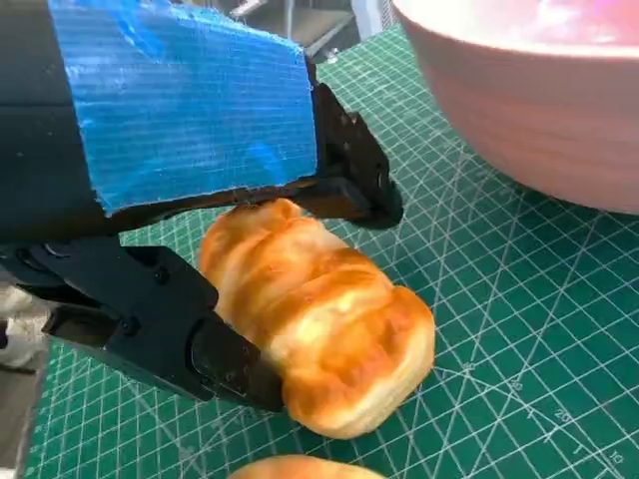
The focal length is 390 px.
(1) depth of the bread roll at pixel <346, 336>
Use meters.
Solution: 0.127 meters
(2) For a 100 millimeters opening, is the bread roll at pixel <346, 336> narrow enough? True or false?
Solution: true
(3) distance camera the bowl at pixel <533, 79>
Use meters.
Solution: 0.094 meters
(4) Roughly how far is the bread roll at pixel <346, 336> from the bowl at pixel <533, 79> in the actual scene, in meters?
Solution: 0.089 meters
